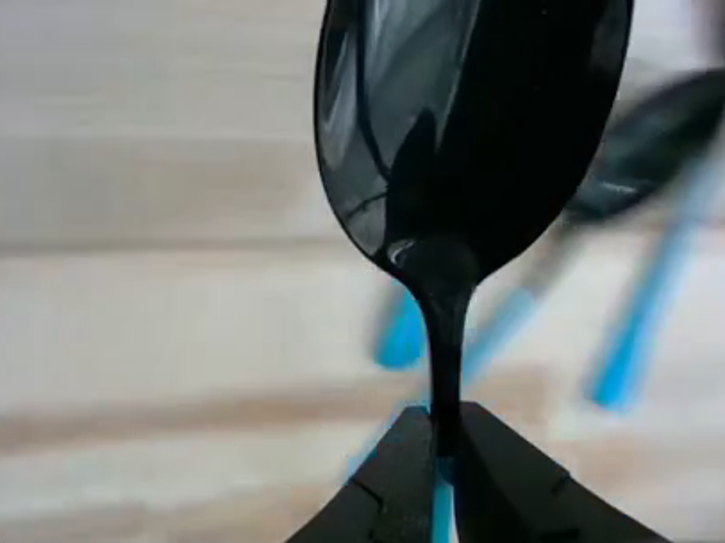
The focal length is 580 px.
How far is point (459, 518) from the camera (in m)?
0.088
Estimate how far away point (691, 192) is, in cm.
21.9
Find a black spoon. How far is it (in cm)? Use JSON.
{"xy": [454, 154], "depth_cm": 9.0}
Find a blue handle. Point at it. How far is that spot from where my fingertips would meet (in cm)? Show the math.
Where the fingertips would meet: at (435, 428), depth ≈ 11.0 cm
Blue handle: at (629, 356), depth ≈ 25.1 cm
Forward = object depth − fingertip depth = 25.1 − 11.0 = 14.1 cm
Right of the fingertips ≈ 9.8 cm
Down from the fingertips ≈ -0.6 cm
Distance = √(forward² + right² + down²) = √(14.1² + 9.8² + (-0.6)²) = 17.2 cm
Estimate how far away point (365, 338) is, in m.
0.214
